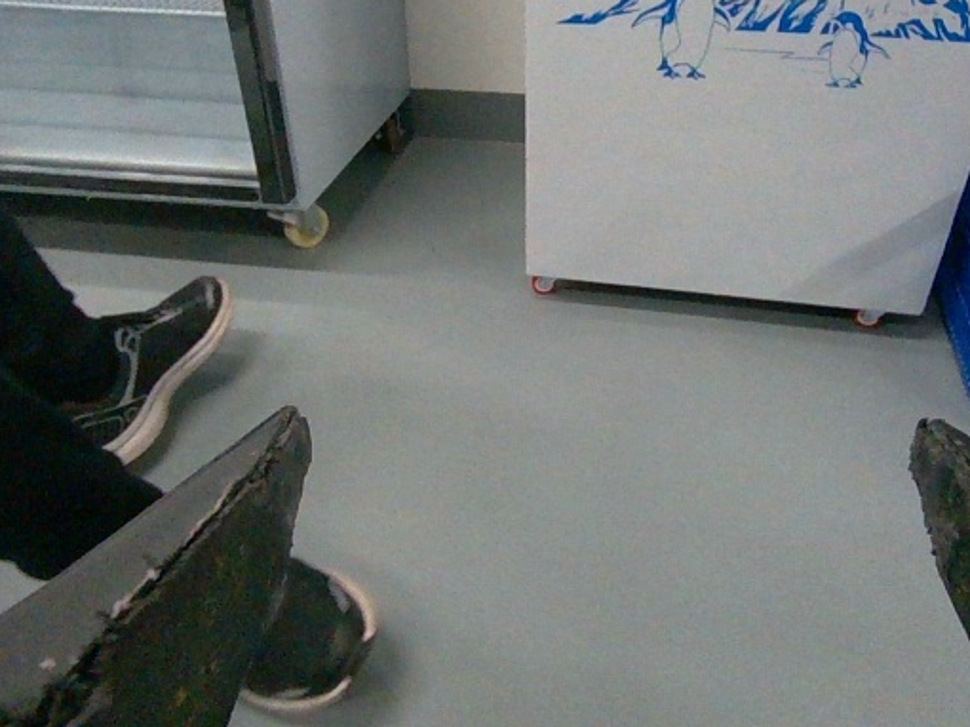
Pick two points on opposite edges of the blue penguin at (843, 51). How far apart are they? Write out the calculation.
True size ≈ 6.2 cm
Opposite edges: (825, 26), (860, 73)
Apparent size = √((860 - 825)² + (73 - 26)²) = 59 px
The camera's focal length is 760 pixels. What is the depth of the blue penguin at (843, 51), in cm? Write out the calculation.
Depth = focal length · true size / apparent size = 760 · 6.2 / 59 = 79.9 cm
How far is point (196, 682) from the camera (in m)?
0.075
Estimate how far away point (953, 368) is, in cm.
88.8
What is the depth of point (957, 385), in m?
0.863
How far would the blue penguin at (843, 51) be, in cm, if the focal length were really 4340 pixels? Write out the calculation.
Depth = focal length · true size / apparent size = 4340 · 6.2 / 59 = 456.1 cm
